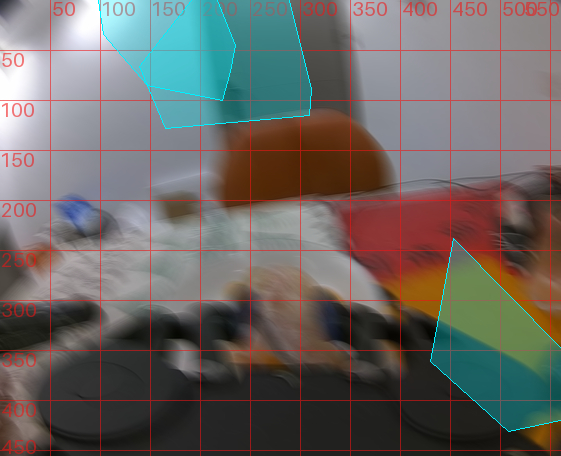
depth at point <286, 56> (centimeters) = 136
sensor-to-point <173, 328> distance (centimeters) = 8
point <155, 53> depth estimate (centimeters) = 124
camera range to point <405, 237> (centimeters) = 34
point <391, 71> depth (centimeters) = 98
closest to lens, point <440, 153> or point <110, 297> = point <110, 297>
